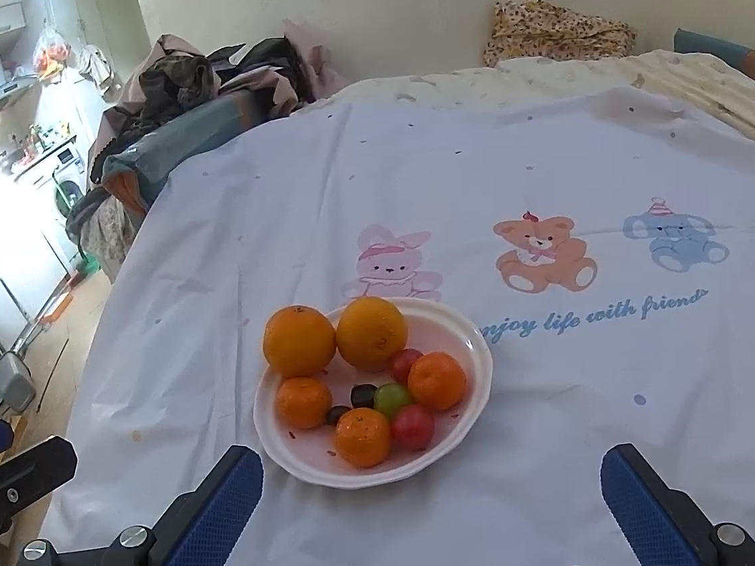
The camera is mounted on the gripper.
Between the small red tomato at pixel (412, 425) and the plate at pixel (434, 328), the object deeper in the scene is the plate.
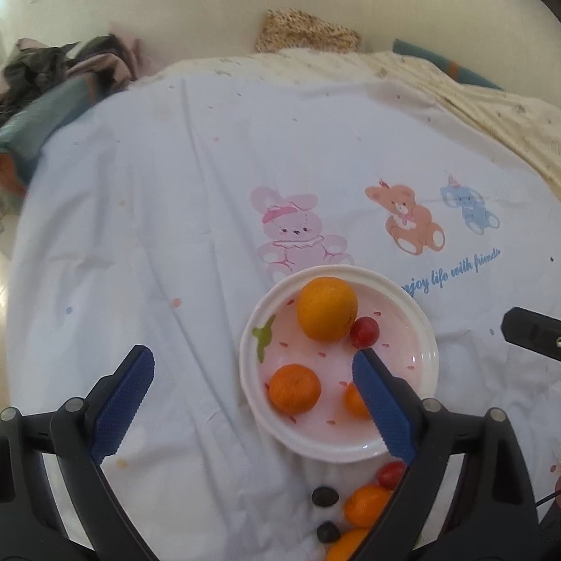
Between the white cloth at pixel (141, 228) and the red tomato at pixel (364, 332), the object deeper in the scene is the white cloth.
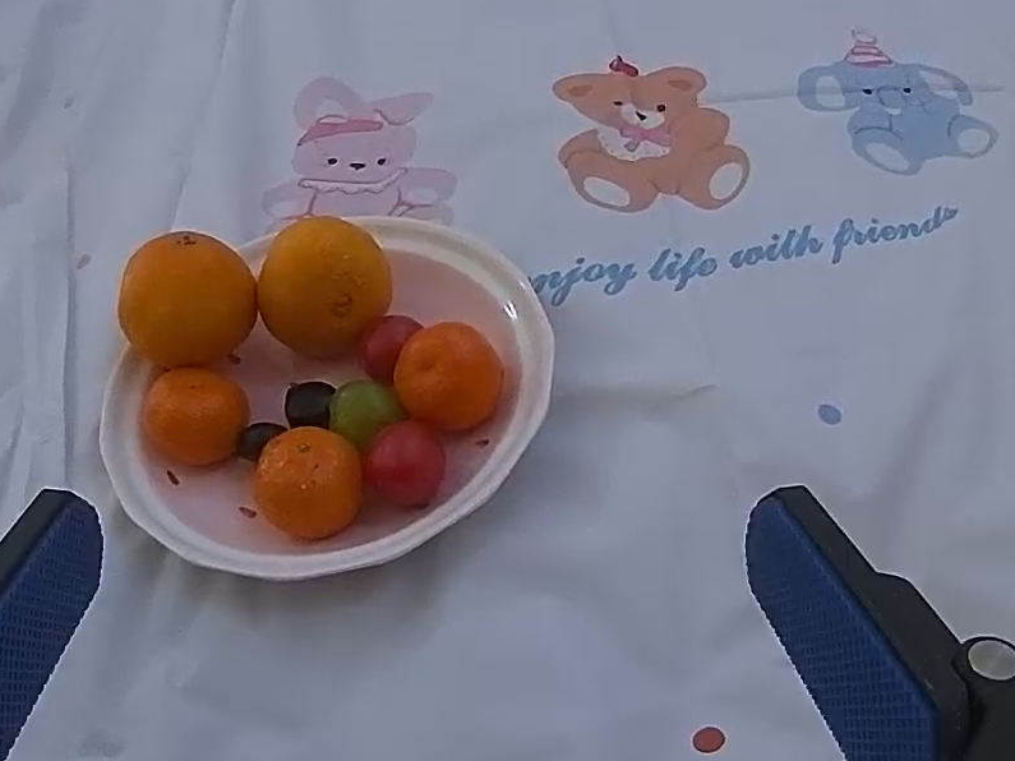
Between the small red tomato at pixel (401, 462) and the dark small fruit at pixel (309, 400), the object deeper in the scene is the dark small fruit.
